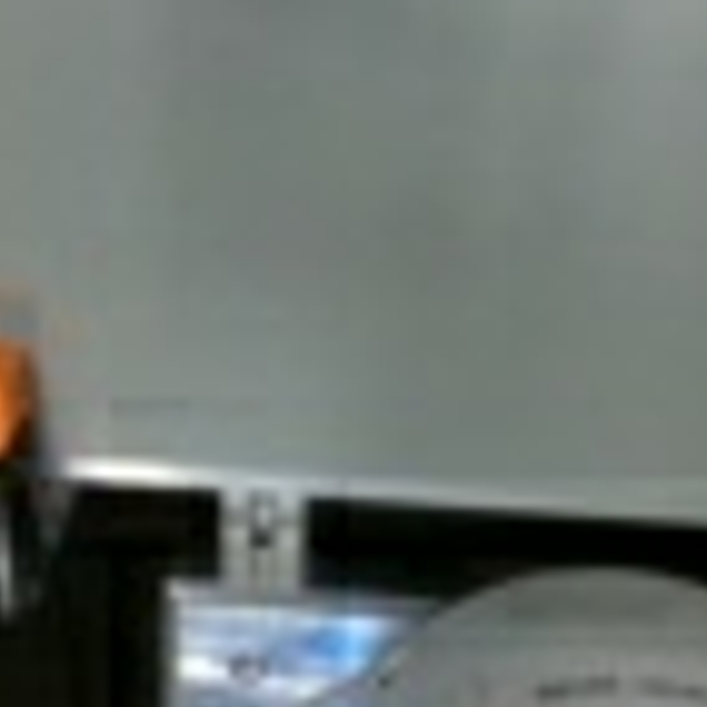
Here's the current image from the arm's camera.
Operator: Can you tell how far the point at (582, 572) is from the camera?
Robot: The depth is 42.0 cm.
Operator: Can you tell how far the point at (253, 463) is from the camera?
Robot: The depth is 28.6 cm.
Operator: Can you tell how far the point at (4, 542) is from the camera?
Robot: The depth is 28.2 cm.
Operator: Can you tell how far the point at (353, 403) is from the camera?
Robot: The depth is 27.9 cm.
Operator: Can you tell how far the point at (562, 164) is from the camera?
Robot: The depth is 25.6 cm.
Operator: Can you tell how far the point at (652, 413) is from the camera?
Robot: The depth is 27.5 cm.
